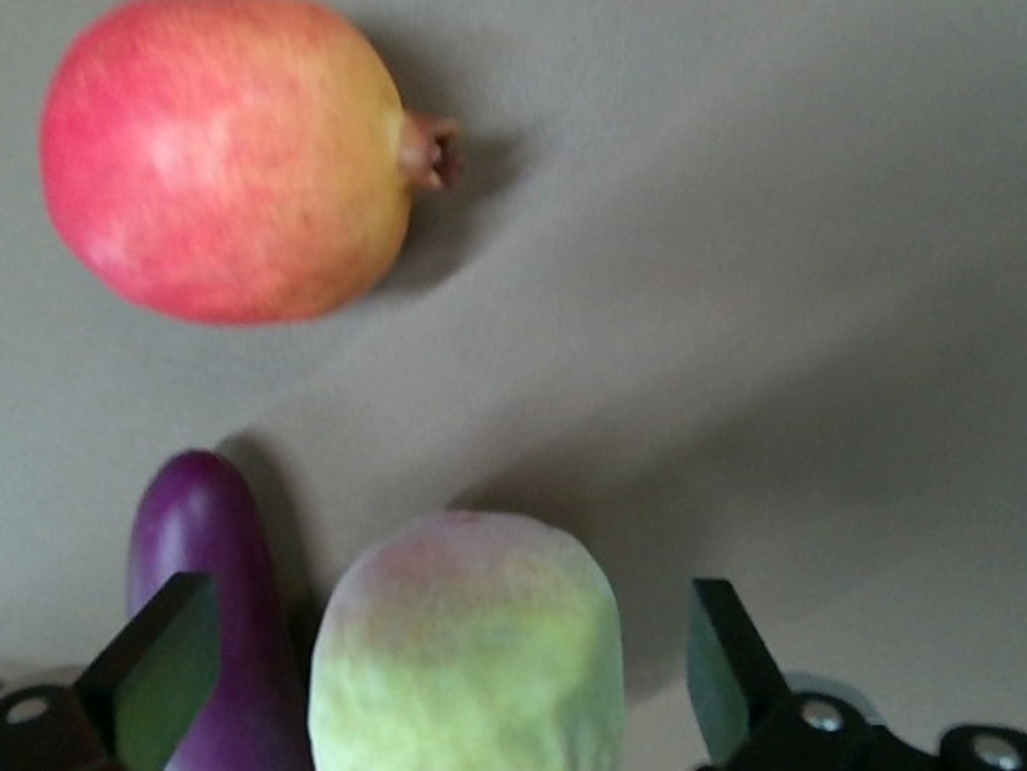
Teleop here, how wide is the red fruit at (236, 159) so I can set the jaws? 75 mm.
